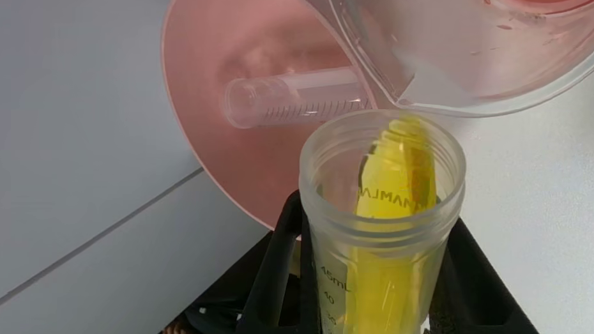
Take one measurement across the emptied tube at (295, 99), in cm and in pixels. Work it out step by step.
True size: about 3.1 cm
Endpoints: (292, 72), (298, 123)
Size in the image = sqrt((298 - 292)^2 + (123 - 72)^2) = 51 px
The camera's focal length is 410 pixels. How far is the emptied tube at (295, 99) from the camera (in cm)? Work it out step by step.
Distance = focal length * true size / size in the image = 410 * 3.1 / 51 = 24.9 cm
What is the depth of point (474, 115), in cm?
11.4
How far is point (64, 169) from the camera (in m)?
0.293
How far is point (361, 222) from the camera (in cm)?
8.7
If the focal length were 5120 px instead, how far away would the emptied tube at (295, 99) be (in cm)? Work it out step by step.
Distance = focal length * true size / size in the image = 5120 * 3.1 / 51 = 311.2 cm
